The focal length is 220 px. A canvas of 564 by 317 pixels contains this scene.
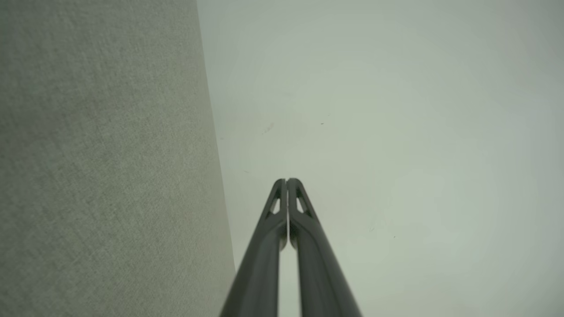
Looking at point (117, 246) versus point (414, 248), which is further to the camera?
point (414, 248)

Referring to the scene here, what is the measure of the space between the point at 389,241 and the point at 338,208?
0.763 feet

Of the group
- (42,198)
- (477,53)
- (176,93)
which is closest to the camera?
(42,198)

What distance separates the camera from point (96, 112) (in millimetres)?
132

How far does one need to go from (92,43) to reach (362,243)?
91.2 cm

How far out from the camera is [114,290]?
148 millimetres

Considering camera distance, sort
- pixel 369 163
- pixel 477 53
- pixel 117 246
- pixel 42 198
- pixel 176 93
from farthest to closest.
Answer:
pixel 369 163, pixel 477 53, pixel 176 93, pixel 117 246, pixel 42 198

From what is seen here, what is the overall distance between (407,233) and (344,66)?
0.624m

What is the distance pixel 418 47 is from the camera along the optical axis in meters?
0.541

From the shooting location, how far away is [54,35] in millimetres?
104

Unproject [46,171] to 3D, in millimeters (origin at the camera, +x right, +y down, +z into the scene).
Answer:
(-121, 2, 104)

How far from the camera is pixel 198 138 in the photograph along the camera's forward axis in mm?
293

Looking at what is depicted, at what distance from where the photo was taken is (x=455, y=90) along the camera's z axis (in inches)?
22.01

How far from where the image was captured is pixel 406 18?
20.14 inches

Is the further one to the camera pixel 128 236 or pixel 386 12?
pixel 386 12

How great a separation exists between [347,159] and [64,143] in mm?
675

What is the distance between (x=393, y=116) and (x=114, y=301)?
27.65 inches

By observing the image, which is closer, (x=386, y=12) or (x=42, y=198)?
(x=42, y=198)

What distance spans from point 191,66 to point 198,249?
24.2cm

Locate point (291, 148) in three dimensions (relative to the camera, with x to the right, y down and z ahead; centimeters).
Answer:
(3.1, -6.2, 68.5)

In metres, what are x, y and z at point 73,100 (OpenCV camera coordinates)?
(-0.119, -0.039, 0.117)

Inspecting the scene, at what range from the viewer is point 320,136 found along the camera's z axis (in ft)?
2.178

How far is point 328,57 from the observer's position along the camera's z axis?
0.557 meters
